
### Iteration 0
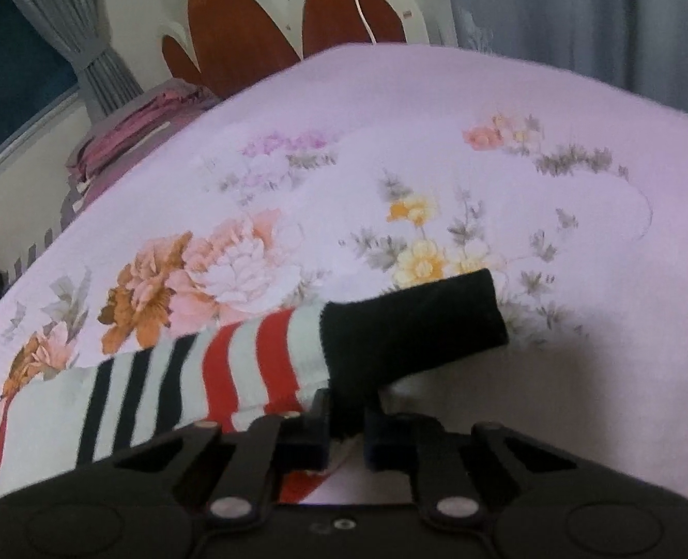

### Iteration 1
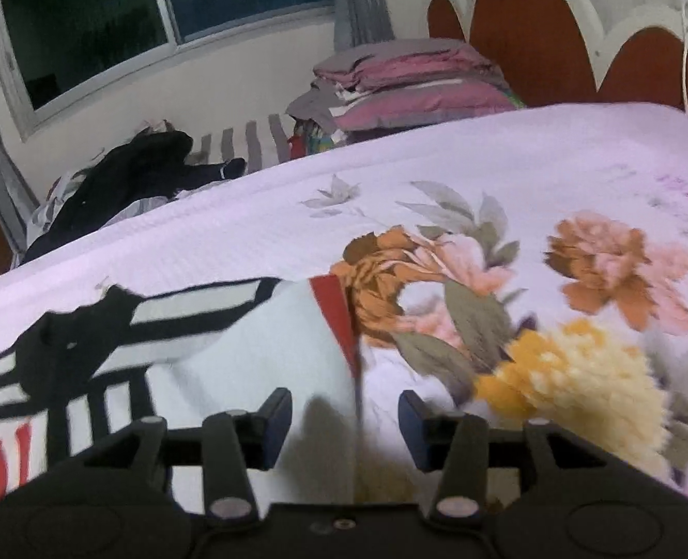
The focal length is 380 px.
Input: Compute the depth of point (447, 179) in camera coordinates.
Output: 34.5cm
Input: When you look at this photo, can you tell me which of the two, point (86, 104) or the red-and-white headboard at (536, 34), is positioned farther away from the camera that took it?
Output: Point (86, 104)
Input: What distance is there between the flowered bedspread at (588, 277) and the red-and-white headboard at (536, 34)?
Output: 103.9cm
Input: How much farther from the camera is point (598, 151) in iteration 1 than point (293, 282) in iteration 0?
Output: 11.0cm
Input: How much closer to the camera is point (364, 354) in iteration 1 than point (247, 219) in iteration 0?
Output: 6.3cm
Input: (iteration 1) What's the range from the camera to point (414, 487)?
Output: 15.8cm
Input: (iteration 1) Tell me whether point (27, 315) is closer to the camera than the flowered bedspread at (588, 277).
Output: No
